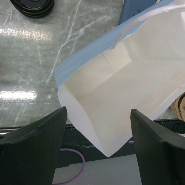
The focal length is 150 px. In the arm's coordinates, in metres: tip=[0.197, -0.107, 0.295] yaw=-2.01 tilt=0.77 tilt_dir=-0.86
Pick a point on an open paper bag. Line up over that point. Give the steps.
Open paper bag: at (143, 77)
Spot straight below the gripper: (64, 80)
Gap right in the image ~ 0.143 m
Gap up in the image ~ 0.020 m
Image right, in the arm's axes = (cos(yaw), sin(yaw)) = (cos(-2.01), sin(-2.01)) = (-0.425, -0.905)
Image up, in the arm's axes = (-sin(yaw), cos(yaw)) = (0.905, -0.425)
Move = gap right * image right + gap up * image up = 0.143 * (-0.425, -0.905) + 0.020 * (0.905, -0.425) = (-0.043, -0.138) m
Goal = tip + move = (0.197, -0.107) + (-0.043, -0.138) = (0.154, -0.245) m
Length of the move = sqrt((-0.043)**2 + (-0.138)**2) = 0.145 m
Lined up before moving (within 0.02 m)? 0.145 >= 0.02, so no
